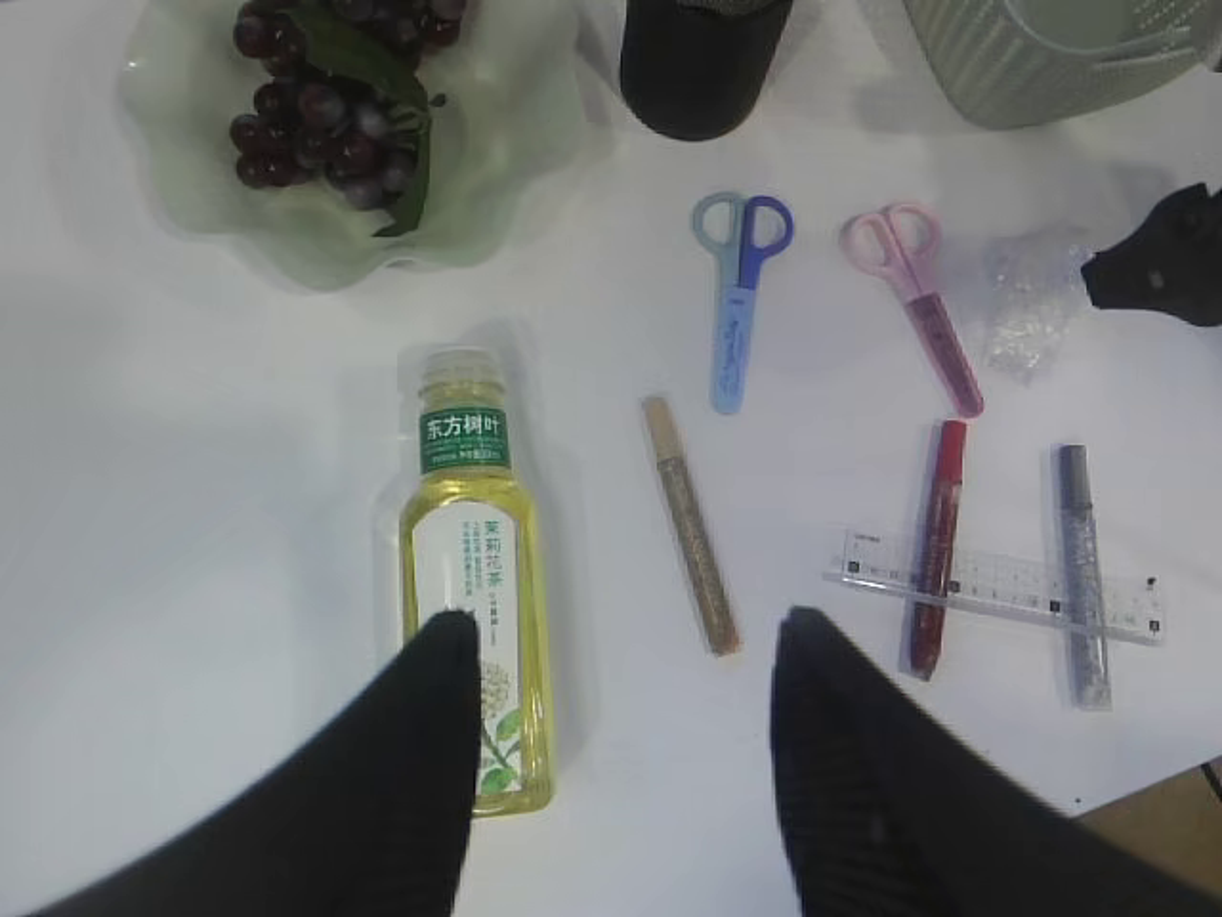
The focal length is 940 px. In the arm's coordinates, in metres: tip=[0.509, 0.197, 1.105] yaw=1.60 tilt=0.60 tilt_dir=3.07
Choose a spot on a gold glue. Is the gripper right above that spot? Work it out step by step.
Gold glue: at (688, 526)
Spot straight below the gripper: (567, 655)
Error right in the image ≈ 0.057 m
Error up in the image ≈ 0.061 m
Image right, in the arm's axes = (cos(yaw), sin(yaw)) = (cos(1.60), sin(1.60)) = (-0.029, 1.000)
Image up, in the arm's axes = (-sin(yaw), cos(yaw)) = (-1.000, -0.029)
Move = error right × image right + error up × image up = 0.057 × (-0.029, 1.000) + 0.061 × (-1.000, -0.029) = (-0.063, 0.055) m
Target = tip + move = (0.509, 0.197) + (-0.063, 0.055) = (0.446, 0.252) m
Distance to move = √((-0.063)² + 0.055²) = 0.084 m
Lined up (within 0.02 m)? 0.084 ≥ 0.02, so no
